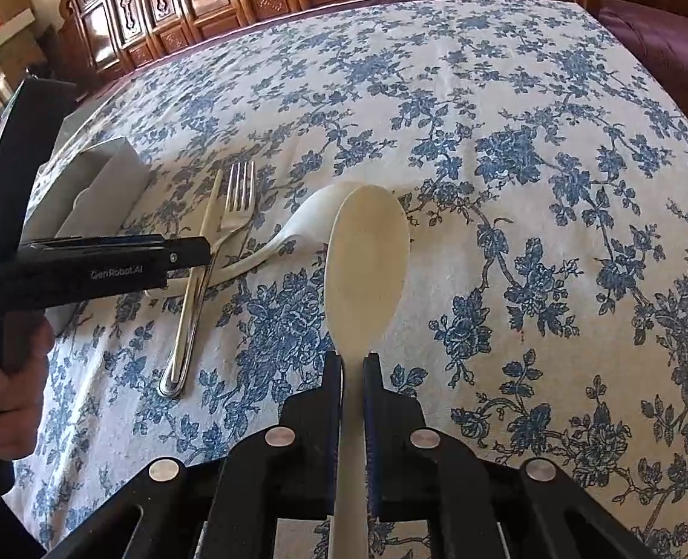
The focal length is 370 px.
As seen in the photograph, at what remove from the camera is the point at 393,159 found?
0.260 meters

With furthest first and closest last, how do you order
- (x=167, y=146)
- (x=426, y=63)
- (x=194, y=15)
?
1. (x=194, y=15)
2. (x=167, y=146)
3. (x=426, y=63)

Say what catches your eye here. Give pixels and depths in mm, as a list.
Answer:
- cream flat spoon [366, 259]: 160 mm

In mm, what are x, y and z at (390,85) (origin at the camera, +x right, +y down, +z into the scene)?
(44, -186, 323)

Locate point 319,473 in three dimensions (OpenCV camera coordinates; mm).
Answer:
(-6, 42, 73)

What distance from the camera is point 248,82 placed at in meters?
0.430

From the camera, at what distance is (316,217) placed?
221 mm

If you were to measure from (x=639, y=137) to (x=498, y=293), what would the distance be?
20.0cm

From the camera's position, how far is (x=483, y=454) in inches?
5.46

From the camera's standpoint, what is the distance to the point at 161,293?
24.5cm

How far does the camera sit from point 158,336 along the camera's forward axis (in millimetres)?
224

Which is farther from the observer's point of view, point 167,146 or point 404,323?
point 167,146

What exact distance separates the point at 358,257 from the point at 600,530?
13.4cm

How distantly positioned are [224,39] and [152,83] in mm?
653

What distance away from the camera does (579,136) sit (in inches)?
8.99

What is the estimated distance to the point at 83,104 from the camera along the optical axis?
1.331 m

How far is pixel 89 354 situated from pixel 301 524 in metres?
0.205

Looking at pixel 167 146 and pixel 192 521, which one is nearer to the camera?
pixel 192 521
